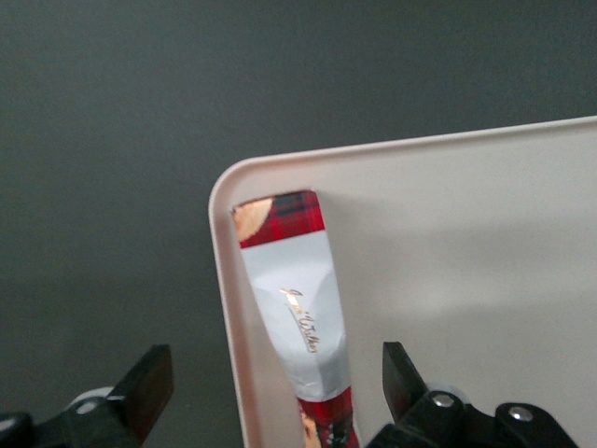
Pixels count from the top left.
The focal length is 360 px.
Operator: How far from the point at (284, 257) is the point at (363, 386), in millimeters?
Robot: 120 mm.
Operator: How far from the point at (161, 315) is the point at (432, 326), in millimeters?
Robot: 172 mm.
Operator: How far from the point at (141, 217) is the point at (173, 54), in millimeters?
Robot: 100 mm.
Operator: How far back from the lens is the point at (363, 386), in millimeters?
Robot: 233 mm.
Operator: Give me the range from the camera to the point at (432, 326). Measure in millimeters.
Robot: 226 mm.
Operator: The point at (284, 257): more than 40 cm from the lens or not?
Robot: Nope.
